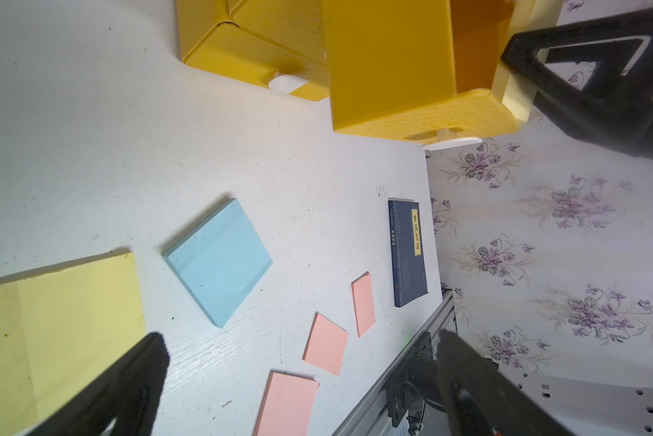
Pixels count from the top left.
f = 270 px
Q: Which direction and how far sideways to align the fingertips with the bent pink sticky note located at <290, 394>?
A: left: 20 mm
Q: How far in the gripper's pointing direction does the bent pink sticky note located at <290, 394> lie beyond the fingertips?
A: ~109 mm
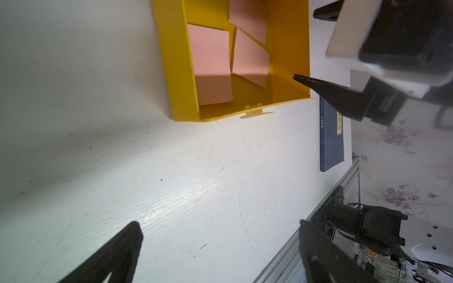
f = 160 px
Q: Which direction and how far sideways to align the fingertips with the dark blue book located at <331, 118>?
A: right: 280 mm
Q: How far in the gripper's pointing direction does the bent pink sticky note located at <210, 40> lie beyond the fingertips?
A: ~154 mm
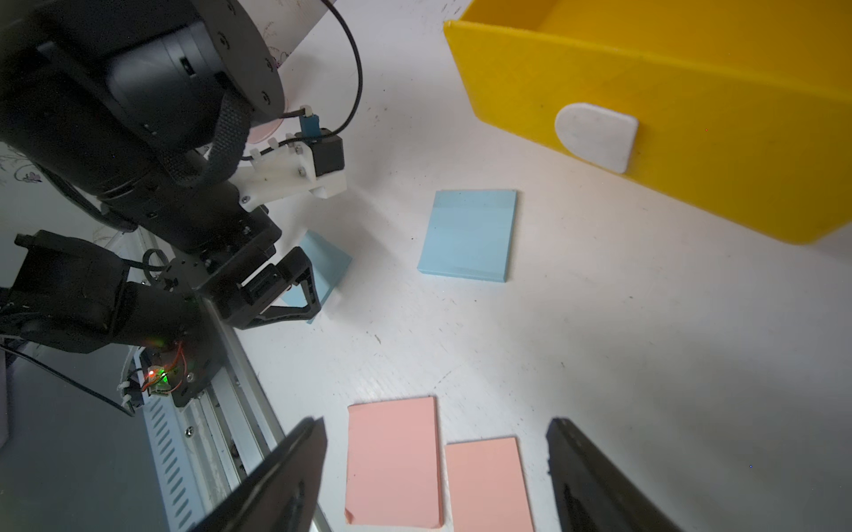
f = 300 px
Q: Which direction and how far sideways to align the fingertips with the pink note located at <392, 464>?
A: left: 28 mm
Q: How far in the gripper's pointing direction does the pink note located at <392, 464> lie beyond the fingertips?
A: ~76 mm
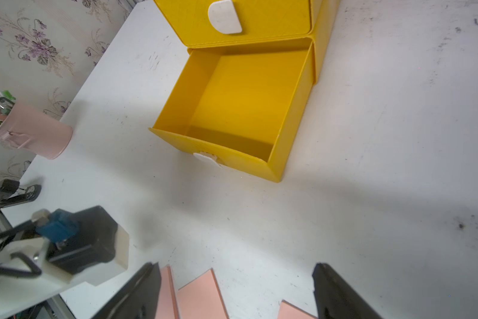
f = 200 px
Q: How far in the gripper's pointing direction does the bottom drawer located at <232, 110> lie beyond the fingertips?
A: ~255 mm
